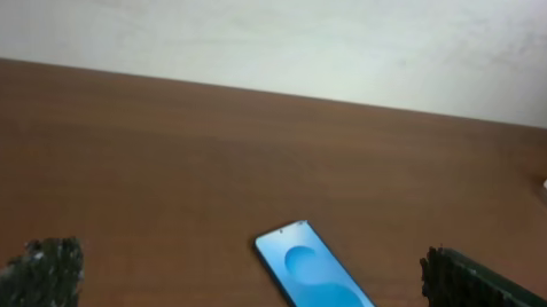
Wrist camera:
Prompt: Distance of the point at 72,182 from camera < 30 centimetres?
Response: No.

Prompt: Check if the point at 177,223 is closer to camera than the point at 392,166.
Response: Yes.

Prompt: Would you say the point at 400,173 or the point at 155,275 is farther from the camera?
Response: point at 400,173

